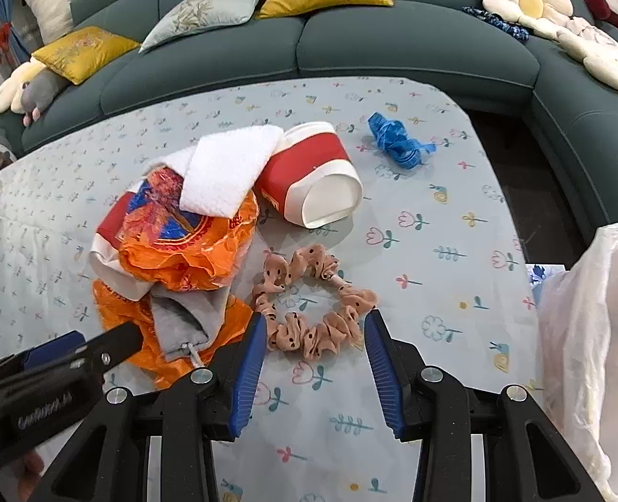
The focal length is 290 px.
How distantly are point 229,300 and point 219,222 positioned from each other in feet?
0.175

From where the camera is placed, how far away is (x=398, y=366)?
83mm

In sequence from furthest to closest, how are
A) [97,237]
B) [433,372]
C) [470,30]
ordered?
[470,30] > [97,237] > [433,372]

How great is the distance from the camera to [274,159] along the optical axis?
0.221 metres

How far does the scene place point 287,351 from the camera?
163 mm

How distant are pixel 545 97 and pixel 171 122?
0.865 meters

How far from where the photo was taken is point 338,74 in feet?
2.133

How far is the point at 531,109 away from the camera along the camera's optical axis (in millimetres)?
586

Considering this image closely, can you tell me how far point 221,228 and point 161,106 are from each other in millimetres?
344

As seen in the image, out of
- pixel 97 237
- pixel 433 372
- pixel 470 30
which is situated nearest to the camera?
pixel 433 372

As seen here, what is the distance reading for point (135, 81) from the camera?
69.4 cm

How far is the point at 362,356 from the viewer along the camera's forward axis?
0.168 meters

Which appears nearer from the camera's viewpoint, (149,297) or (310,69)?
(149,297)

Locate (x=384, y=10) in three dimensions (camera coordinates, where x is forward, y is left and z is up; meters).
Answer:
(0.616, -0.216, 0.700)

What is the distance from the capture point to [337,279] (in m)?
0.191

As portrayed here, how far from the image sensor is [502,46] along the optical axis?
0.530 metres

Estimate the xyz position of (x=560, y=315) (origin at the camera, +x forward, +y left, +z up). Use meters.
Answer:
(0.146, -0.176, -0.046)

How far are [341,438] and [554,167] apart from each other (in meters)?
0.841

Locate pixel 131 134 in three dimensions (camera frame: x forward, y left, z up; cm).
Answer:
(35.5, 26.6, 17.3)

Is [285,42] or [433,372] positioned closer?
[433,372]

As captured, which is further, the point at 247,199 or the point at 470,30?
the point at 470,30

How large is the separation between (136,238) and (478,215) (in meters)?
0.247

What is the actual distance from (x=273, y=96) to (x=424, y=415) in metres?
0.374
